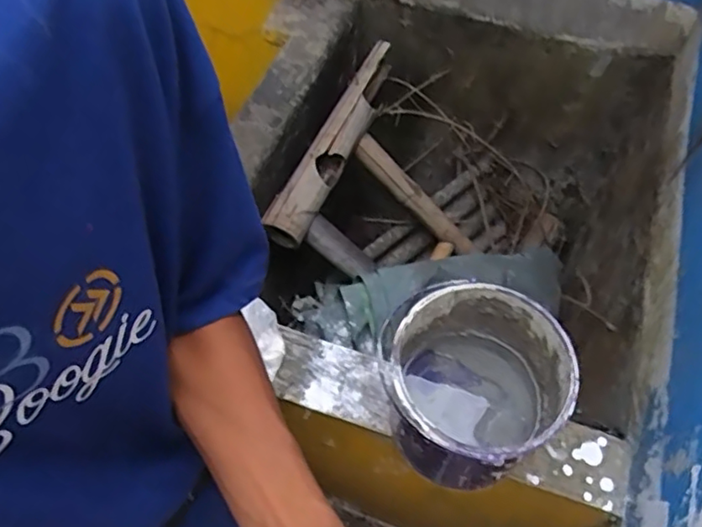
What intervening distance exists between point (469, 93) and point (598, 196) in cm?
40.6

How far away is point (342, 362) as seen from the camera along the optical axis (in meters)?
0.822

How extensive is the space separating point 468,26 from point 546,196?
55.0cm

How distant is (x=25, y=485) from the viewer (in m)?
0.317

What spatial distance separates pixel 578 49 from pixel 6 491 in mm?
1226

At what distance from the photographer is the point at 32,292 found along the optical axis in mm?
251

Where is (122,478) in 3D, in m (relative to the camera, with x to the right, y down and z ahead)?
(-0.145, 0.137, 0.384)

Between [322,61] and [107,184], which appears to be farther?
[322,61]

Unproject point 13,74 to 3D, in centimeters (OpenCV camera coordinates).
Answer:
(-11.9, -6.7, 21.2)

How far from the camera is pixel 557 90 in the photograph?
4.274 ft

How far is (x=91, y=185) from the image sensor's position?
0.837 feet

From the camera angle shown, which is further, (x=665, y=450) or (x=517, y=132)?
(x=517, y=132)

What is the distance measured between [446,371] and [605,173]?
3.041ft

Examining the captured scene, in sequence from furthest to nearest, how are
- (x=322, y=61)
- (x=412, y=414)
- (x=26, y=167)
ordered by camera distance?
(x=322, y=61), (x=412, y=414), (x=26, y=167)

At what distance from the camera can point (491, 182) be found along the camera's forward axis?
60.45 inches

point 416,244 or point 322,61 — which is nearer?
point 322,61

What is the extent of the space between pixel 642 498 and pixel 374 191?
53.48 inches

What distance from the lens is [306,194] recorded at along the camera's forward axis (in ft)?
3.686

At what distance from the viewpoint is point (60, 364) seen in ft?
0.942

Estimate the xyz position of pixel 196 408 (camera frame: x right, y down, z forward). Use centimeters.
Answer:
(-10.4, 9.7, 40.6)

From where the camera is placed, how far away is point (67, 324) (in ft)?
0.909

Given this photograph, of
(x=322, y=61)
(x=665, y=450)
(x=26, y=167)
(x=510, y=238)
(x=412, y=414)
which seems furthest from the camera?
(x=510, y=238)

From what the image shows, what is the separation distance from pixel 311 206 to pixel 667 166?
1.989ft
